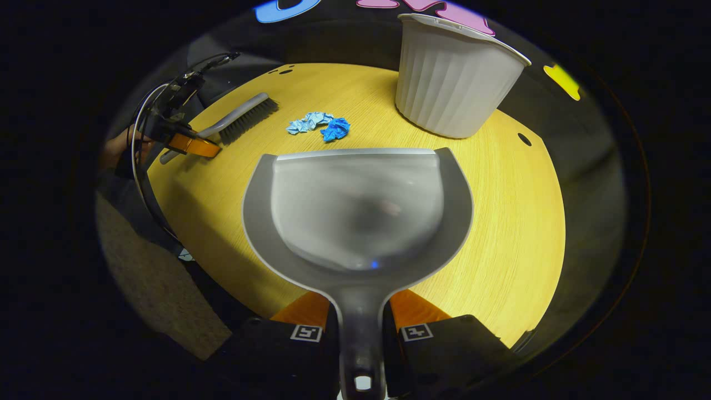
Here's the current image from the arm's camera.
What's the straight distance from point <507, 220> over to point <214, 157>?
1) 351 cm
2) 99 cm
3) 53 cm
4) 187 cm
3
depth from camera for point <214, 157>
1) 5 cm
2) 9 cm
3) 15 cm
4) 25 cm
4
What's the depth to point <218, 236>?
1) 29 cm
2) 46 cm
3) 19 cm
3
Could you tell me how far apart point <242, 299> and point <493, 193> really are?
1) 9 cm
2) 39 cm
3) 82 cm
4) 18 cm
2
What is the depth value of point <321, 250>?
1) 16 cm
2) 36 cm
3) 24 cm
4) 11 cm
1
Estimate the true distance between point <364, 111> and point <321, 250>.
1) 15 cm
2) 29 cm
3) 8 cm
2
